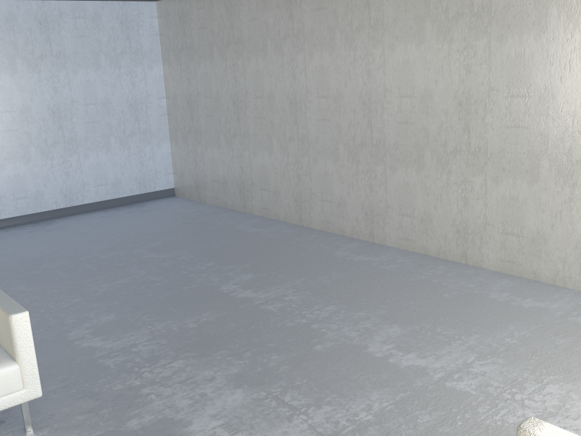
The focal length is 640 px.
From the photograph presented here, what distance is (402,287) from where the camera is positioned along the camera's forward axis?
15.4 feet

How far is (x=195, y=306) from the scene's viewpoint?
4.50 meters

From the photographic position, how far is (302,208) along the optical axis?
6.61 meters

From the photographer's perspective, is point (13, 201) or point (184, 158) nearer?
point (13, 201)

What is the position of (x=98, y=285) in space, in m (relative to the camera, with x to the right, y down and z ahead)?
(-1.54, 0.54, 5.07)

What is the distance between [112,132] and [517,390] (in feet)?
20.2

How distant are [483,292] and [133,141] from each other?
518 centimetres

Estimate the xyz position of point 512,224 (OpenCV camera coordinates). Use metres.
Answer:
(1.63, 0.05, 4.77)

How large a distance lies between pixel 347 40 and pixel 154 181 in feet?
12.2

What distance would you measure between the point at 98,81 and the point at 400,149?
414 cm

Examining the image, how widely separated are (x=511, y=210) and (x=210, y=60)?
4.06m

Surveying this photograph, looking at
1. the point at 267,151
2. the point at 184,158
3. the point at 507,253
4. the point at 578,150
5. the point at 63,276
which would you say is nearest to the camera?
the point at 578,150

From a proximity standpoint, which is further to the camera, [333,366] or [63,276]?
[63,276]

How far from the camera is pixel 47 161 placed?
7.49 meters

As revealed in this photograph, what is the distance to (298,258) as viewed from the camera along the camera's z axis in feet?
18.1

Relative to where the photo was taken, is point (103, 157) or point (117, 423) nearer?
point (117, 423)

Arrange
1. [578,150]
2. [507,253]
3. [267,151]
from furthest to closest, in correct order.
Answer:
[267,151], [507,253], [578,150]

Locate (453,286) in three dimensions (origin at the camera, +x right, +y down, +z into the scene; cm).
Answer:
(117, 50, 466)

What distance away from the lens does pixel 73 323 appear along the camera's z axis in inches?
169

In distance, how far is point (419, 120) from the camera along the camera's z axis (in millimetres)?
5245

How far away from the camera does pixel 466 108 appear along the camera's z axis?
489cm

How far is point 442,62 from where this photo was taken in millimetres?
4975

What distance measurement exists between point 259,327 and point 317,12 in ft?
10.5
